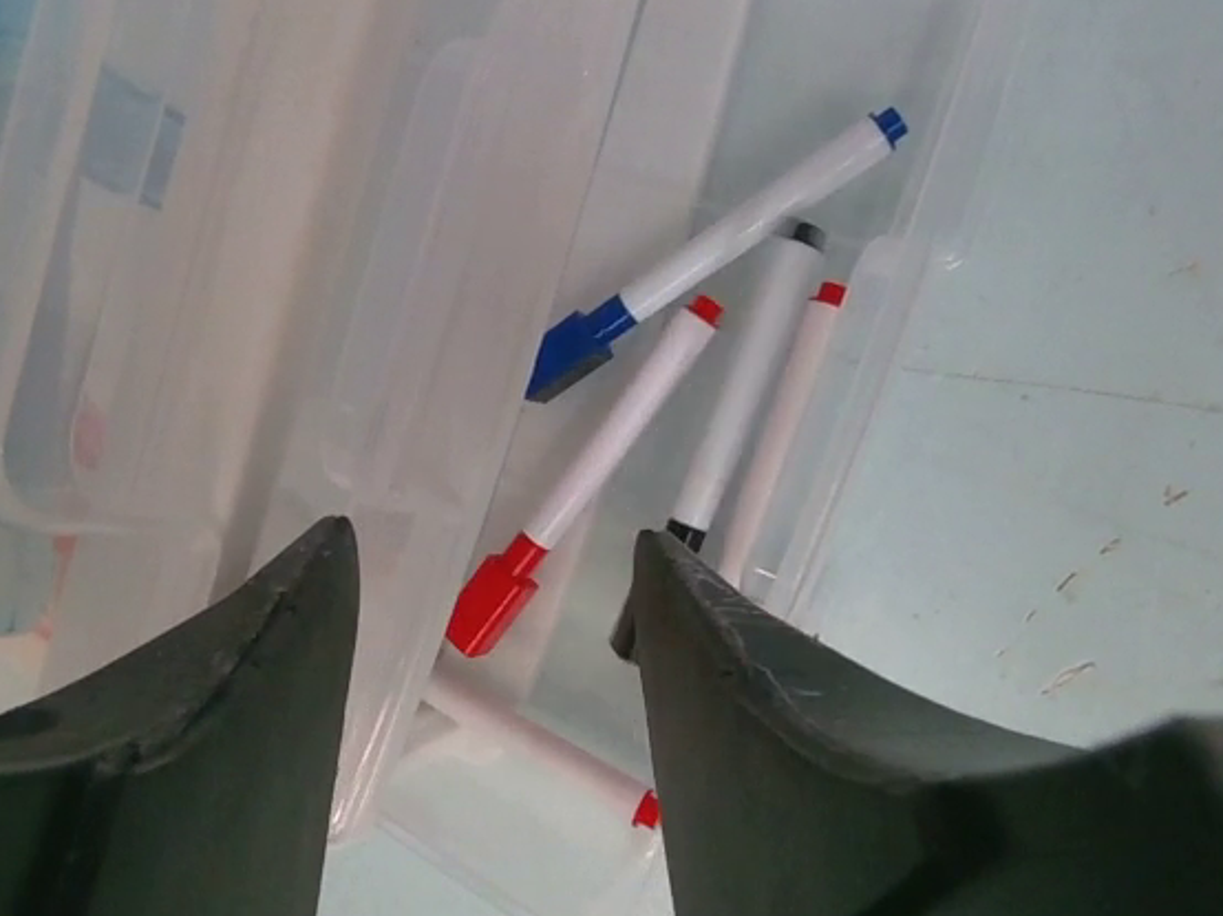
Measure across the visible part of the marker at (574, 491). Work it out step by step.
Real size ≈ 10.5 cm
Endpoints: (455, 647), (716, 306)
Size in pixels = √((716 - 455)² + (647 - 306)²) = 429 px
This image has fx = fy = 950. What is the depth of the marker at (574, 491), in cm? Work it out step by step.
Depth = focal length · real size / size in pixels = 950 · 10.5 / 429 = 23.3 cm
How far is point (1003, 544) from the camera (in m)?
0.20
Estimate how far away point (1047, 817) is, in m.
0.04
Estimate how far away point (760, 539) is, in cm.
22.7
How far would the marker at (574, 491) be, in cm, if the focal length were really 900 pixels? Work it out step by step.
Depth = focal length · real size / size in pixels = 900 · 10.5 / 429 = 22.0 cm
